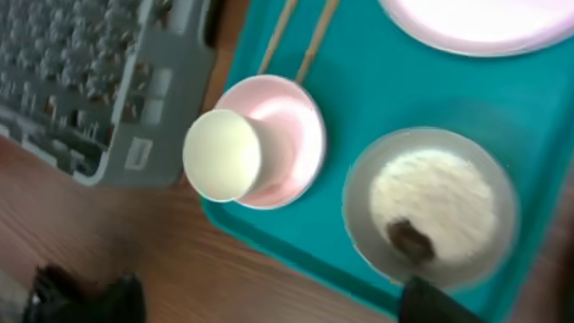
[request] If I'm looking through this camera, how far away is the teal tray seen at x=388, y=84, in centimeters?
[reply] 34.9 centimeters.
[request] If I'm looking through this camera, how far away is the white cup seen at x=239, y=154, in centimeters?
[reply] 31.9 centimeters.
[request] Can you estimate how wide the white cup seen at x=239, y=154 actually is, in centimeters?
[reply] 9.0 centimeters.
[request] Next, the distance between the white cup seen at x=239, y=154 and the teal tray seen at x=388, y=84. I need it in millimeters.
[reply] 146 millimeters.
